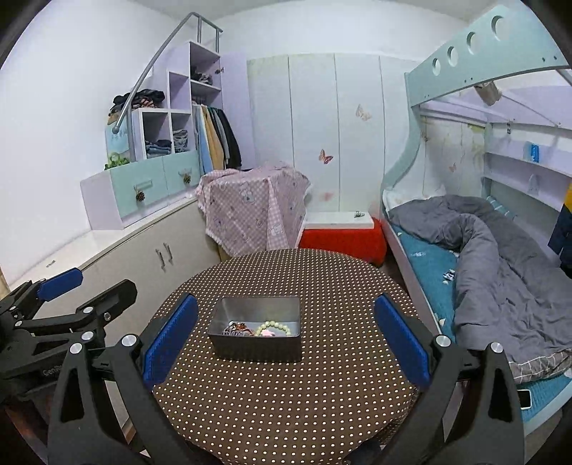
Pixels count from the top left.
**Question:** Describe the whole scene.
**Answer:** Two black gripper arms with blue pads reach toward a table covered in a brown dotted cloth, where an open metal container holds some beads. Behind it is a bedroom with white walls, pale green and lilac shelves, and folded and hanging clothes on the left. On the right is a bed with a rumpled grey cover and blue bedding.

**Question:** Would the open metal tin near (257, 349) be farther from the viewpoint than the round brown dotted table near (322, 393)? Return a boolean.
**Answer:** True

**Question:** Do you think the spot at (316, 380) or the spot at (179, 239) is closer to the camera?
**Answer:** The spot at (316, 380)

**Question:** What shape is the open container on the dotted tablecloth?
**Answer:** Rectangular

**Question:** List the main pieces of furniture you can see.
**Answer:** Table, bed, cabinets, shelves

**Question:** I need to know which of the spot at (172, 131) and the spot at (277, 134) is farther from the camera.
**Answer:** The spot at (277, 134)

